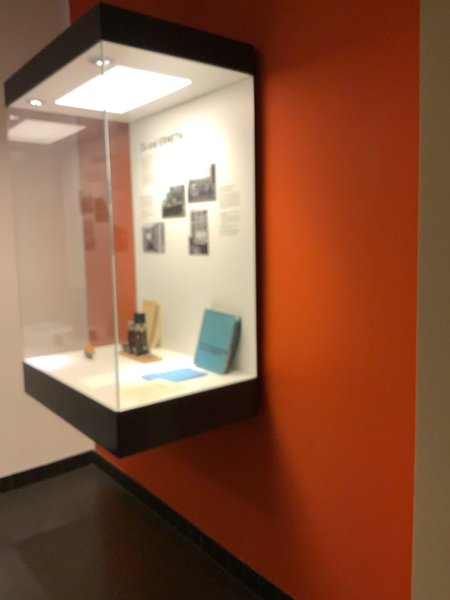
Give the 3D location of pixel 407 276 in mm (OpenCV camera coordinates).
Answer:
(512, -47, 1412)

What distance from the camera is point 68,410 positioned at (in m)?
1.91

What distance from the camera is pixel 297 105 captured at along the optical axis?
1.67 meters

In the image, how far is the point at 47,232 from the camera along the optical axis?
9.82 feet

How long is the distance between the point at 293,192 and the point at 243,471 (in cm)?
113

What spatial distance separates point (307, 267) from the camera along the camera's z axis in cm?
170

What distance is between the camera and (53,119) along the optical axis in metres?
2.75

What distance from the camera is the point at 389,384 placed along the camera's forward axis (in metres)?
1.49

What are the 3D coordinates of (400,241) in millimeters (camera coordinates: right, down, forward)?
(492, -145, 1413)

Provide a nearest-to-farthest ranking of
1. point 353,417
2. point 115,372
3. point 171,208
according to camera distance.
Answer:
point 353,417 < point 115,372 < point 171,208

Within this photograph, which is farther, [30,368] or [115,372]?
[30,368]

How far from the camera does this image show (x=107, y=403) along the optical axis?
1.66 m

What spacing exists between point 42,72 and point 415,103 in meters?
1.28

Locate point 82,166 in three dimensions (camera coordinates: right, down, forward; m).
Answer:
(-0.84, -0.75, 3.00)

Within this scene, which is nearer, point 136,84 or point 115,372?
point 136,84

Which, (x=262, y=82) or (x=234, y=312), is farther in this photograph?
(x=234, y=312)

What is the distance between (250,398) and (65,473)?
1.74m

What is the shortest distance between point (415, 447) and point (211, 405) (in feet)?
2.38

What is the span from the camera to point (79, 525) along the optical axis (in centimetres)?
256

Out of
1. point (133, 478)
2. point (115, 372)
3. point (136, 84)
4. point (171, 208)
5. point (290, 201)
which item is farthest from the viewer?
point (133, 478)

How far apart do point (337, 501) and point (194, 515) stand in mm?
933

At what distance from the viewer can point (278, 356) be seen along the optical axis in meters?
1.84

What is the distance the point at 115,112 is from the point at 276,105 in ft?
2.97
